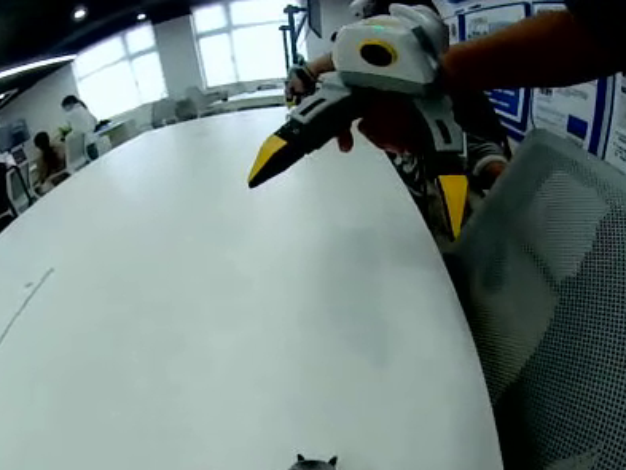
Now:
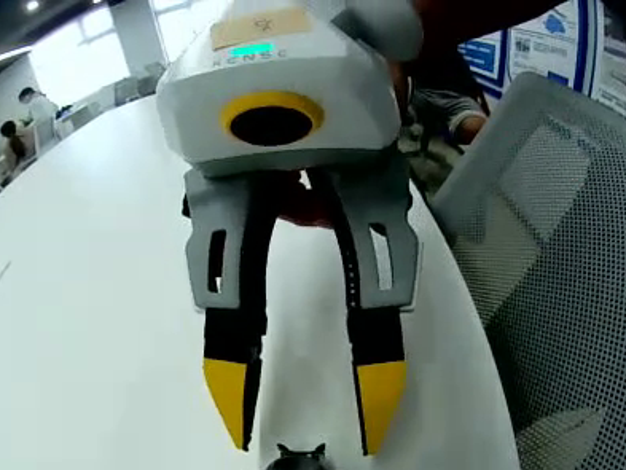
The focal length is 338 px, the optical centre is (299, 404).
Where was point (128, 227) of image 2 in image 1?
[169, 245]
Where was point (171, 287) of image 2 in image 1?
[208, 307]
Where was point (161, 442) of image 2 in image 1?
[190, 442]
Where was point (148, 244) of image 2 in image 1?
[188, 264]
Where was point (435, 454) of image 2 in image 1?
out of view
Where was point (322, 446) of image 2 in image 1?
[334, 459]
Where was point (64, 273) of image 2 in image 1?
[105, 281]
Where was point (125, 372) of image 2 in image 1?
[160, 378]
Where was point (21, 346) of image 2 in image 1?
[59, 343]
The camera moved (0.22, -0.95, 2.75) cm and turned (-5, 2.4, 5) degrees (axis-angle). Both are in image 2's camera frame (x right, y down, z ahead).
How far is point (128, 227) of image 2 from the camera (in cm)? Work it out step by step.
Same point in image 1: (169, 245)
Lens distortion: too large to triangulate
Estimated depth ≈ 33.6 cm
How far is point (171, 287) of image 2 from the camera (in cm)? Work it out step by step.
Same point in image 1: (208, 307)
Lens distortion: too large to triangulate
Estimated depth ≈ 26.5 cm
